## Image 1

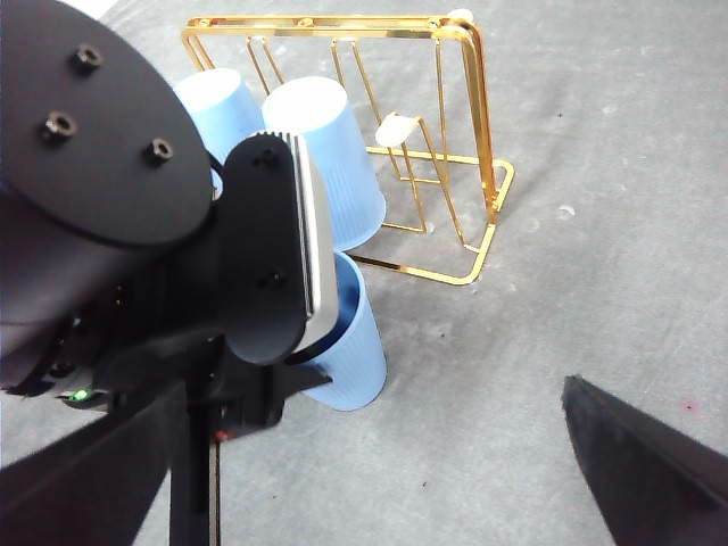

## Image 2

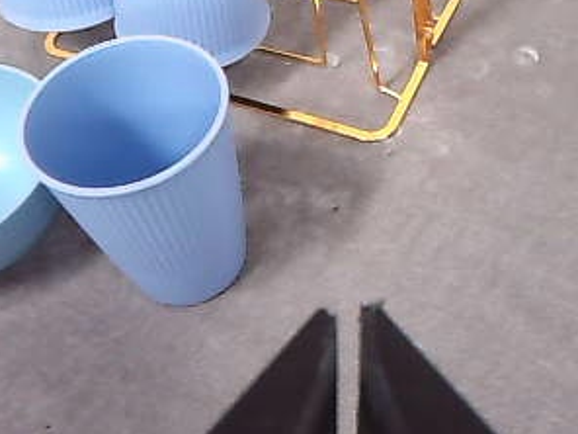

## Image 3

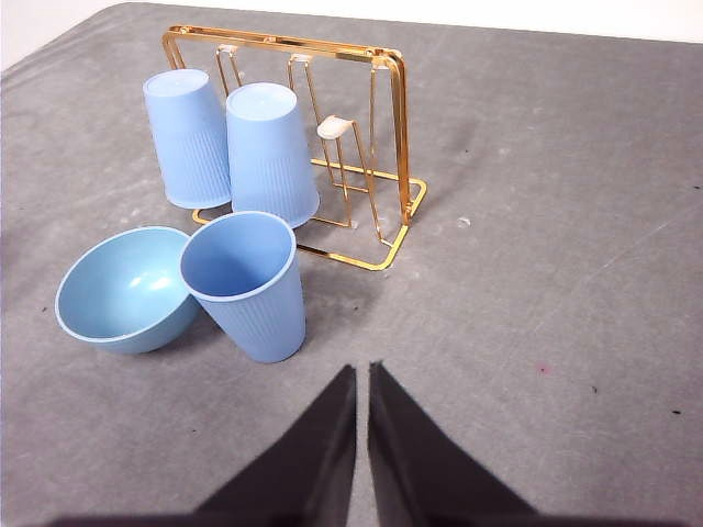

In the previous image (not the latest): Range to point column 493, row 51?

47.2cm

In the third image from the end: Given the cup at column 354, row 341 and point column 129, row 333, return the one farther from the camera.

the cup at column 354, row 341

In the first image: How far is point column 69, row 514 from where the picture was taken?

8.3cm

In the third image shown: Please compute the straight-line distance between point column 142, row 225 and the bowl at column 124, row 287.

10.8cm

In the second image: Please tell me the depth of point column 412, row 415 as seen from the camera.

9.2cm

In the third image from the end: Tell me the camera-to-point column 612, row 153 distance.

42.2cm

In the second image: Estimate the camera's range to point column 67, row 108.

36.5cm

